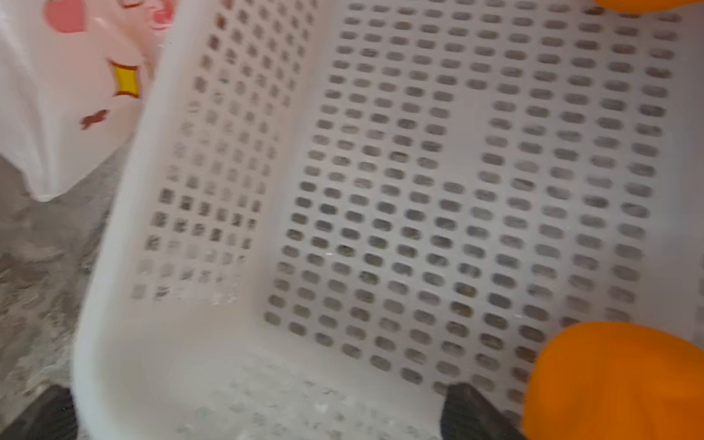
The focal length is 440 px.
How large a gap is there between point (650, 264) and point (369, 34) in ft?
0.595

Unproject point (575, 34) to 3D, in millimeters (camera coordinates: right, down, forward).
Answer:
(118, -96, 257)

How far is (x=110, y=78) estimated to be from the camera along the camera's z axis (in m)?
0.210

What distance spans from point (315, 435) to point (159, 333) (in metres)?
0.082

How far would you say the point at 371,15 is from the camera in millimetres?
277

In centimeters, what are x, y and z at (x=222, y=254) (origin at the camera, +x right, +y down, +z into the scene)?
(-7.2, 1.8, 23.5)

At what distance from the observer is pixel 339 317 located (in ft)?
0.848

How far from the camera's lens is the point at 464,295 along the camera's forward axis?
0.250 m

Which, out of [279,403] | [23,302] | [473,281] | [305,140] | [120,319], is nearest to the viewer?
[120,319]

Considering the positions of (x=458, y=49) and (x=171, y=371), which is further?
(x=458, y=49)

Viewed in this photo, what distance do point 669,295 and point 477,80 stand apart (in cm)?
12.8

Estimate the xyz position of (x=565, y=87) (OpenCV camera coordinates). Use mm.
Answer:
(110, -67, 254)

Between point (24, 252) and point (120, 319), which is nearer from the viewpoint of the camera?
point (120, 319)

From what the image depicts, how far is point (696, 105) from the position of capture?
0.243 meters

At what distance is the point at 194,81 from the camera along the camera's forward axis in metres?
0.188

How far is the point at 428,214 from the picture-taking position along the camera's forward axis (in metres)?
0.257

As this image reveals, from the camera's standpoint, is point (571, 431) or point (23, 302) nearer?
point (571, 431)

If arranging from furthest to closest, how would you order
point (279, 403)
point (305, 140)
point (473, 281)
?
1. point (305, 140)
2. point (473, 281)
3. point (279, 403)

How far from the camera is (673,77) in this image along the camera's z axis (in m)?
0.246

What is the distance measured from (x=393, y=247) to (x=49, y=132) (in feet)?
0.634

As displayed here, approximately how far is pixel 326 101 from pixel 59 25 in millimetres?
157

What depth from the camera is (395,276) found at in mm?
257

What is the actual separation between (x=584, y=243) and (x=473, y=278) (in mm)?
53
